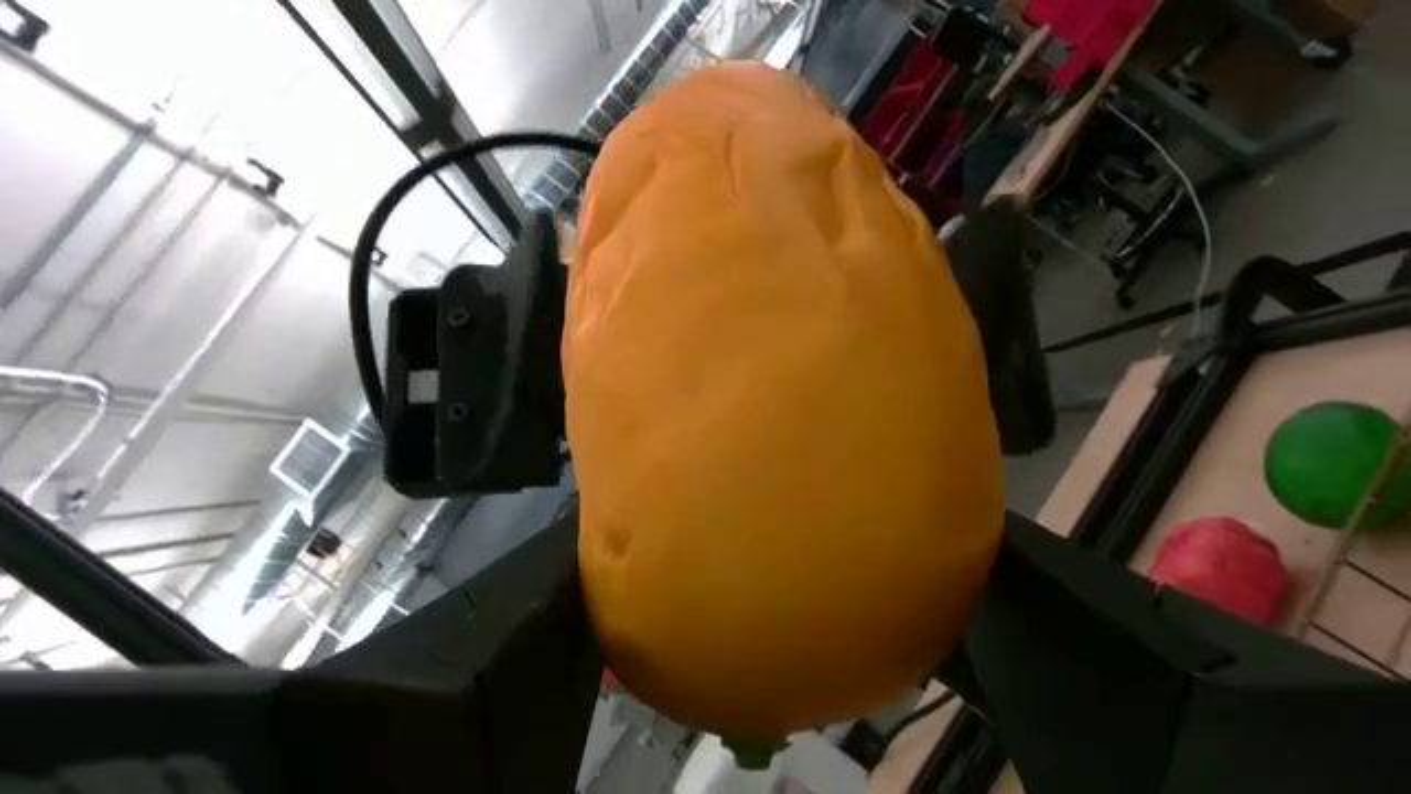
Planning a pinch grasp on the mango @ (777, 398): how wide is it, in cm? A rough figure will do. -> About 5 cm.
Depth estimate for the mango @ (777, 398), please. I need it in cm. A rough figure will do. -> About 7 cm.
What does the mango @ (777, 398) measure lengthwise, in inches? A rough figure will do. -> About 3 in.
